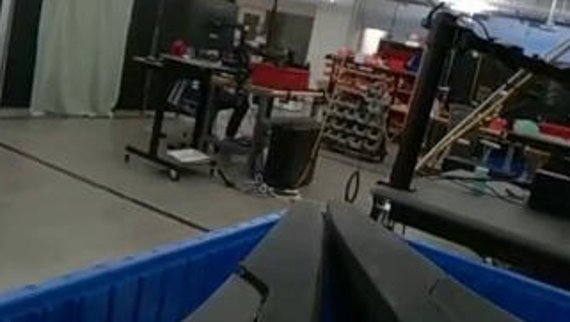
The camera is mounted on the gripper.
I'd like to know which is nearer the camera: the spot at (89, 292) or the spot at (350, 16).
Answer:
Going with the spot at (89, 292).
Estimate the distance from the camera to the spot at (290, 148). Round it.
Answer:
I'd say 521 cm.
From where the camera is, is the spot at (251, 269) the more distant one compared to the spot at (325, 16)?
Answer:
Nope.
